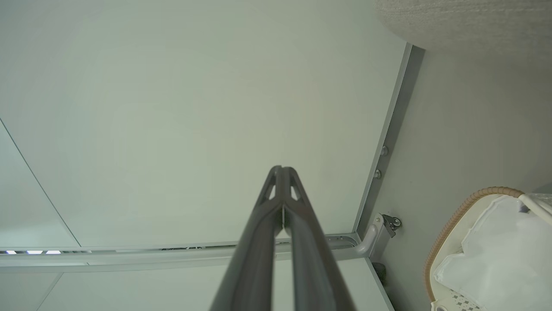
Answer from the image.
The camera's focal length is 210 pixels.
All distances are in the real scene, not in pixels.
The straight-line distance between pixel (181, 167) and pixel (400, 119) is 30.2 inches.
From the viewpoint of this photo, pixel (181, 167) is 27.7 inches away.
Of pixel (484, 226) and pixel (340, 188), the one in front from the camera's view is pixel (484, 226).
